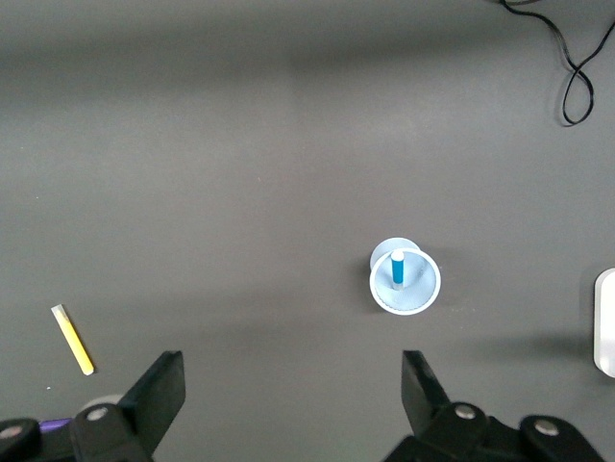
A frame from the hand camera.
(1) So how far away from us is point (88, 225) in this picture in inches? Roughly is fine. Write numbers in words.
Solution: twenty-four inches
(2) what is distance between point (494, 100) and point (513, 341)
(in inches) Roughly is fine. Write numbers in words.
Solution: fourteen inches
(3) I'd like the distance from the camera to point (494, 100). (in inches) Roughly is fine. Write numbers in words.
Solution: twenty-one inches
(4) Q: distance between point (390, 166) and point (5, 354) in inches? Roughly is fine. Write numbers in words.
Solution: twenty-nine inches
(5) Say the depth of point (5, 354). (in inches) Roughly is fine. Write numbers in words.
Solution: twenty-six inches
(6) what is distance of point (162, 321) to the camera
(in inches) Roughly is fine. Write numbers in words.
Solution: twenty-four inches
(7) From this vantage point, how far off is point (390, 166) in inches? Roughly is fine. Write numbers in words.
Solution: twenty-two inches
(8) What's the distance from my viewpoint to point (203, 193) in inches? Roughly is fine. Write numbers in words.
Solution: twenty-three inches
